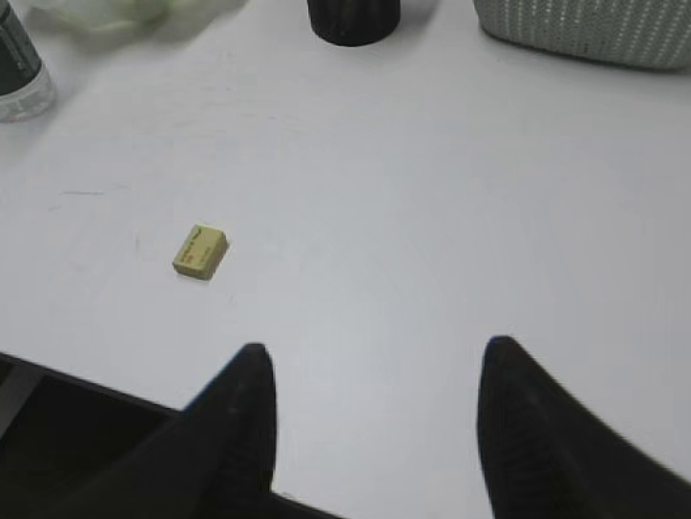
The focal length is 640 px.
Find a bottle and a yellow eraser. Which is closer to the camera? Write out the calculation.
Bottle: pixel (7, 76), depth ≈ 45.0 cm
Yellow eraser: pixel (204, 249), depth ≈ 39.3 cm
Comparison: 39.3 < 45.0
Closer to the camera: yellow eraser
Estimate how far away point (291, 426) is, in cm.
33.8
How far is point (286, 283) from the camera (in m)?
0.390
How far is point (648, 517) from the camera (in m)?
0.067
